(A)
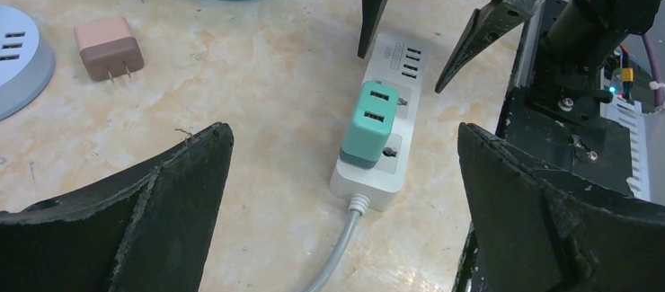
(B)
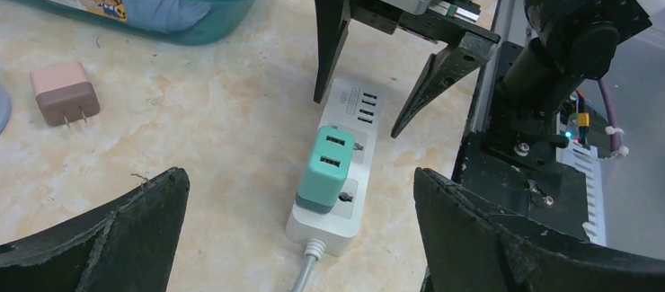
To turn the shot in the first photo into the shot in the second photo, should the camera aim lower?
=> no
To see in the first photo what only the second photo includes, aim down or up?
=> up
